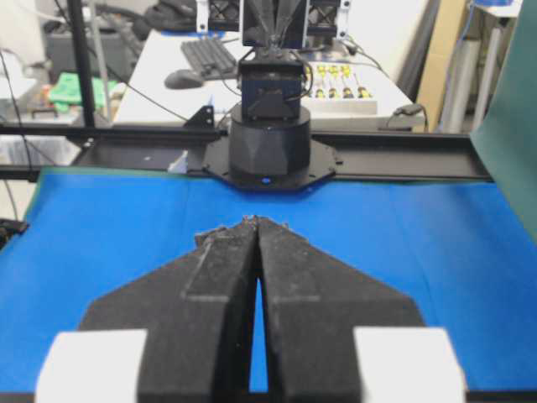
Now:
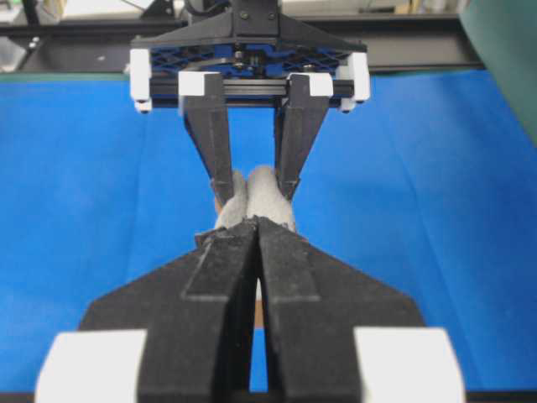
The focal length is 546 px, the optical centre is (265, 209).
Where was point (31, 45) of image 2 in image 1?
[86, 145]
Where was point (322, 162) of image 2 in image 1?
[341, 254]
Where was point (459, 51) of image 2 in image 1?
[469, 167]
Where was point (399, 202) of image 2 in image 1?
[412, 292]
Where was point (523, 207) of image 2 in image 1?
[528, 303]
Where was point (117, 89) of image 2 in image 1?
[160, 182]
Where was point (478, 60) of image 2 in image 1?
[487, 173]
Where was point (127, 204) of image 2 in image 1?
hidden
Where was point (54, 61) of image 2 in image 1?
[106, 159]
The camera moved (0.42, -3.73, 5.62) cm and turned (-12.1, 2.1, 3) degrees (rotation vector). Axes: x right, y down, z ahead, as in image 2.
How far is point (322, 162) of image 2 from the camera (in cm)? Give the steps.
Match in image 1: (341, 254)
Lens distortion: small
With the camera's turn undone = (341, 254) rotated by (12.1, -2.1, -3) degrees = (320, 135)
Disparity in y = 135 - 162 = -27 px
Pixels from centre = 135 - 209 = -74 px
Depth = (focal length * move down - pixels from centre * move ahead) / disparity = (546 * (-3.73) - (-74) * 5.62) / (-27) = (-2036.58 - (-415.88)) / (-27) = -1620.7 / (-27) = 60.0 cm
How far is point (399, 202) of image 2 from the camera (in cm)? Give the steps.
Match in image 1: (412, 292)
Lens distortion: small
With the camera's turn undone = (412, 292) rotated by (12.1, -2.1, -3) degrees = (391, 169)
Disparity in y = 169 - 202 = -33 px
Pixels from centre = 169 - 209 = -40 px
Depth = (focal length * move down - pixels from centre * move ahead) / disparity = (546 * (-3.73) - (-40) * 5.62) / (-33) = (-2036.58 - (-224.8)) / (-33) = -1811.78 / (-33) = 54.9 cm
